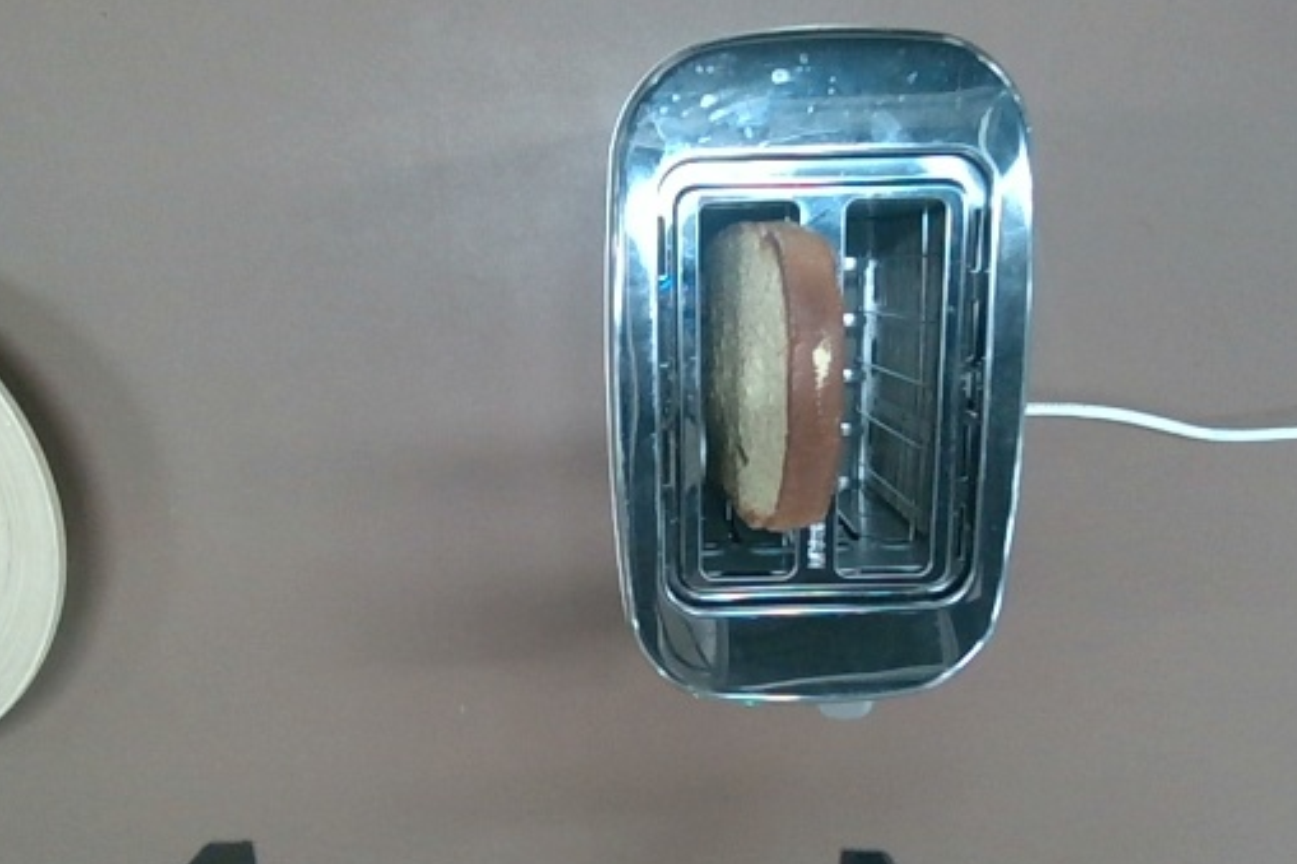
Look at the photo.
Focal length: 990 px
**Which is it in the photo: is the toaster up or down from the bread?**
up

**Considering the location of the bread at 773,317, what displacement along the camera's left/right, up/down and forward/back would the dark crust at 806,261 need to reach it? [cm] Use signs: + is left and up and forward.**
(+0.9, -1.5, +1.2)

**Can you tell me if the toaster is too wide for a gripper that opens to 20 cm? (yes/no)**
No

